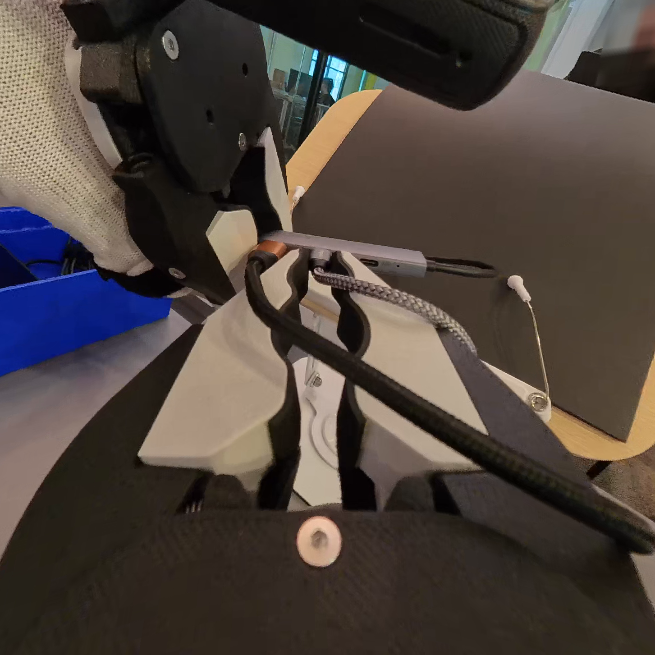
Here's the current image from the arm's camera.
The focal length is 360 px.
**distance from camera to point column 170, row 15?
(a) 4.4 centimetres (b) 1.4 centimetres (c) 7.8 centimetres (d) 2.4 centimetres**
(c)

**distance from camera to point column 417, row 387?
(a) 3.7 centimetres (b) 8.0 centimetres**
(b)

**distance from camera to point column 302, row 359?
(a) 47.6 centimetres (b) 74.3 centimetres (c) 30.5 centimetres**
(a)

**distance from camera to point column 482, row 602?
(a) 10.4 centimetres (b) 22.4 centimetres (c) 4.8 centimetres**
(c)

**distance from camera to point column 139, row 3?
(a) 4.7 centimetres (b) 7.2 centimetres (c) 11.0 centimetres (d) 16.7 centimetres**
(b)

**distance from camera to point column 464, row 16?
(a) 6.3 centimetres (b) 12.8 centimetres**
(a)

